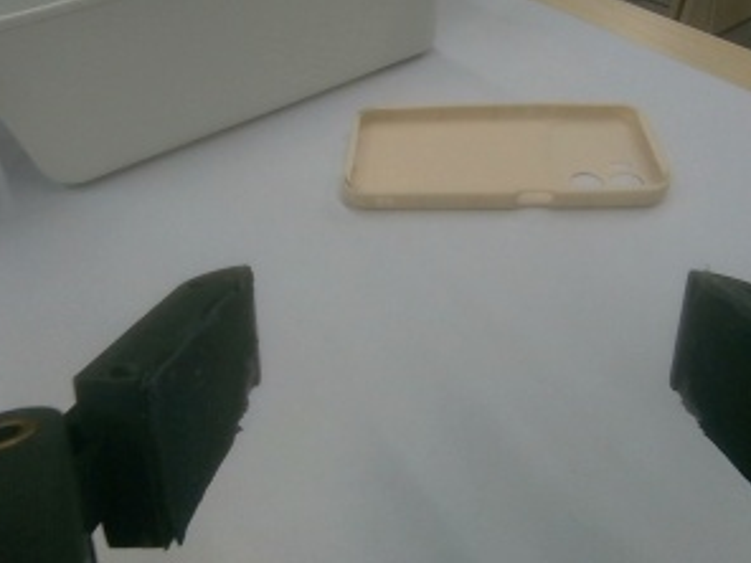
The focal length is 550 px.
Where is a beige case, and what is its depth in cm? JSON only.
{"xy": [503, 155], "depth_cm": 30.4}
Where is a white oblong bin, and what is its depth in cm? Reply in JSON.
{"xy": [125, 51], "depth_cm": 26.9}
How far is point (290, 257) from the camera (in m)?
0.260
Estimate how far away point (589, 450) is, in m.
0.191
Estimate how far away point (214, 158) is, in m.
0.315
